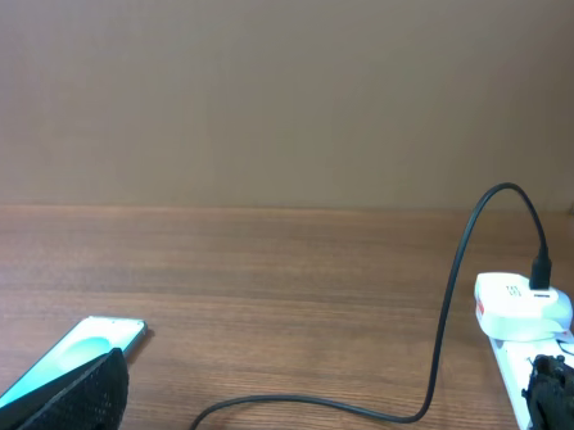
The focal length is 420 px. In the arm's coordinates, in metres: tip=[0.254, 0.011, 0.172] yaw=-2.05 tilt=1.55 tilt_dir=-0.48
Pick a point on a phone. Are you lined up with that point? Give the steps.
Phone: pixel (103, 333)
Going straight down, the gripper lands: below the picture
Error right in the picture ≈ -0.209 m
Error up in the picture ≈ 0.223 m
Picture right, in the arm's axes = (cos(yaw), sin(yaw)) = (cos(-2.05), sin(-2.05)) = (-0.461, -0.887)
Picture up, in the arm's axes = (-sin(yaw), cos(yaw)) = (0.887, -0.461)
Move = error right × picture right + error up × picture up = -0.209 × (-0.461, -0.887) + 0.223 × (0.887, -0.461) = (0.294, 0.083) m
Goal = tip + move = (0.254, 0.011) + (0.294, 0.083) = (0.548, 0.094) m
Length of the move = √(0.294² + 0.083²) = 0.305 m
Lined up (within 0.02 m)? 0.305 ≥ 0.02, so no
